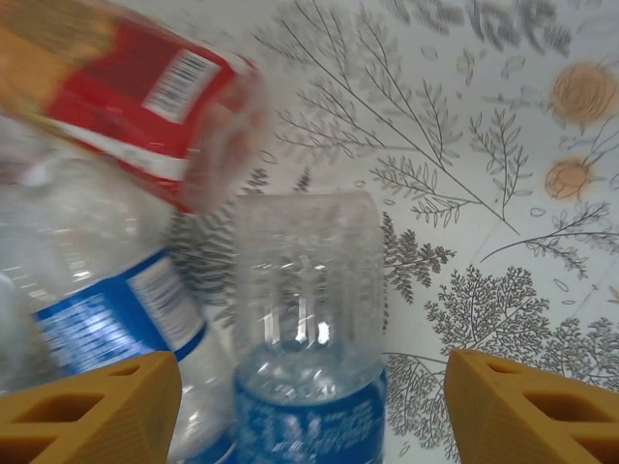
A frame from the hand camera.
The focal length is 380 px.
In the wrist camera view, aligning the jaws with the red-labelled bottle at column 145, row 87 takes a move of 5 centimeters to the left and 6 centimeters up.
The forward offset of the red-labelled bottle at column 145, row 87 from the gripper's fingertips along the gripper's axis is 6 centimeters.
